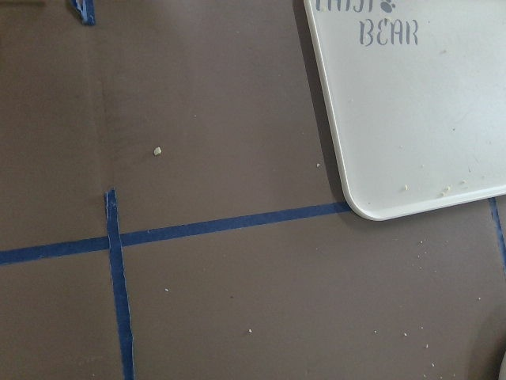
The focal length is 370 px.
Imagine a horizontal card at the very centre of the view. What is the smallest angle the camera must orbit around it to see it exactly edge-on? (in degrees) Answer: 69 deg
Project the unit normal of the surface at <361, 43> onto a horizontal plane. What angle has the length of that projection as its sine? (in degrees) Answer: 0 deg
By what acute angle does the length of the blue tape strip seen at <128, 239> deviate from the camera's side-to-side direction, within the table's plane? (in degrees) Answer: 9 deg
